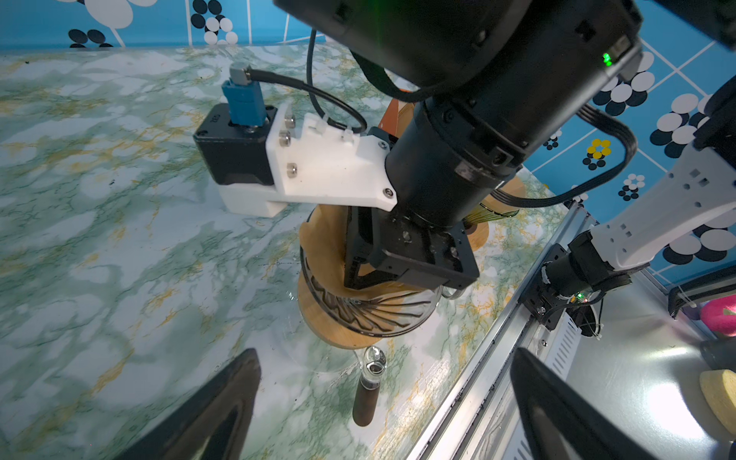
The brown paper coffee filter at [320, 239]: how far in front of the fingers, along the direction the hand points?
A: 3.4 inches
B: 7.4 inches
A

Is the gripper more to the left than the brown paper coffee filter at [320, 239] is?
A: Yes
B: No
B

